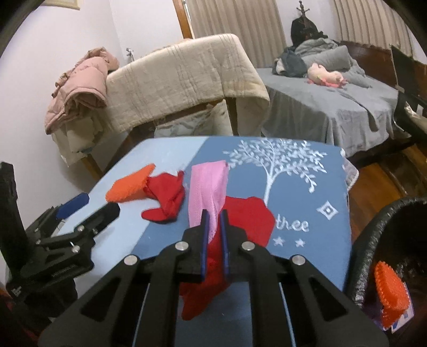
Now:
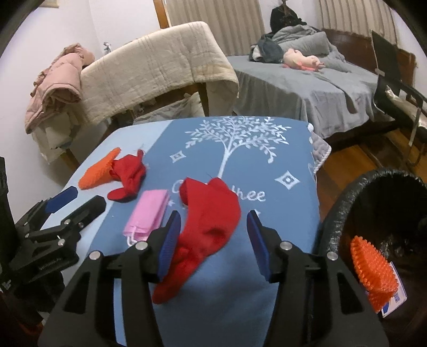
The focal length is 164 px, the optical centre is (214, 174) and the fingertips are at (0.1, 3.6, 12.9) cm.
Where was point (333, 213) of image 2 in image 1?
[364, 242]
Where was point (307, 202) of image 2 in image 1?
[343, 233]
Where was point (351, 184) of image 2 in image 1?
[379, 213]
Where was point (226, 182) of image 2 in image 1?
[272, 211]
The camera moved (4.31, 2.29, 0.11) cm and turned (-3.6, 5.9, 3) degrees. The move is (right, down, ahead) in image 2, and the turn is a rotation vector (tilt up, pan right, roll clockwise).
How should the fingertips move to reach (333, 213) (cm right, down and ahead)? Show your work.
In image 1: (364, 242)
Lens distortion: too large to triangulate
Depth ≈ 14.5 cm
Right of the camera ≈ 13.4 cm
Down from the camera ≈ 4.3 cm
From the fingertips = (right, down, depth) - fingertips = (13.4, 4.3, 14.5) - (0.1, 3.6, 12.9) = (13.3, 0.7, 1.6) cm
If I closed now, would that point be between the fingertips? no
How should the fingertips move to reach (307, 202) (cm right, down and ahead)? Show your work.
In image 1: (343, 233)
Lens distortion: too large to triangulate
Depth ≈ 17.5 cm
Right of the camera ≈ 11.3 cm
Down from the camera ≈ 3.4 cm
From the fingertips = (right, down, depth) - fingertips = (11.3, 3.4, 17.5) - (0.1, 3.6, 12.9) = (11.2, -0.2, 4.6) cm
If I closed now, would that point be between the fingertips? no
